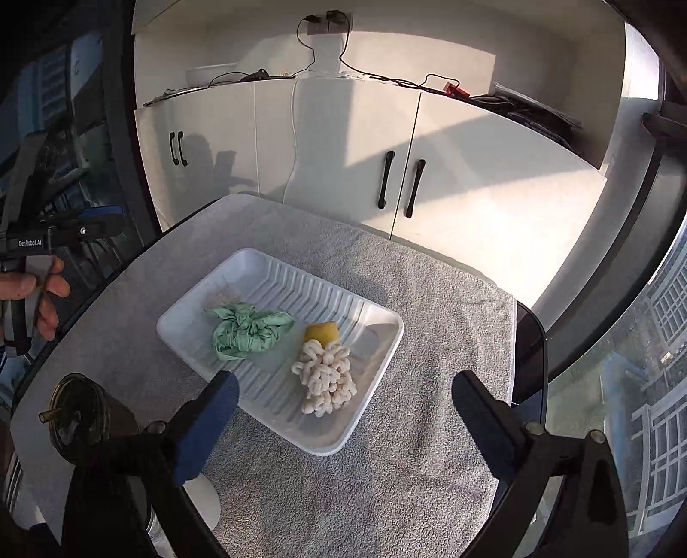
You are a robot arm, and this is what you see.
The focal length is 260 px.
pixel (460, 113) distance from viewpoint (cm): 34.1
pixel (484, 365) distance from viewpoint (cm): 32.0
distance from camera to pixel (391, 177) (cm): 48.6
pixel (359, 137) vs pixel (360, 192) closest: pixel (359, 137)
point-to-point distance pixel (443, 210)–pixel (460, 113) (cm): 20.2
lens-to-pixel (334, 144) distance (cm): 48.7
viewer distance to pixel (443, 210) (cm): 48.3
